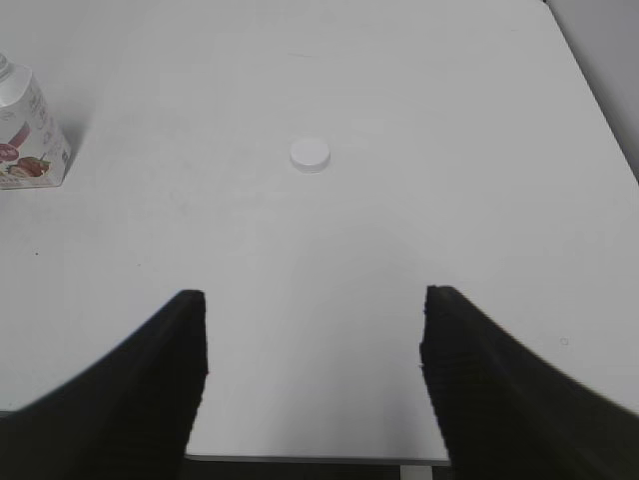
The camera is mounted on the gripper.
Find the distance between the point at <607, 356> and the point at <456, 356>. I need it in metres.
About 0.331 meters.
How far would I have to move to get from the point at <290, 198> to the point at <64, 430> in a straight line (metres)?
About 0.389 meters.
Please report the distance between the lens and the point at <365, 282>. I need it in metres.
About 0.399 meters.
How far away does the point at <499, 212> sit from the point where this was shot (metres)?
About 0.444 meters.
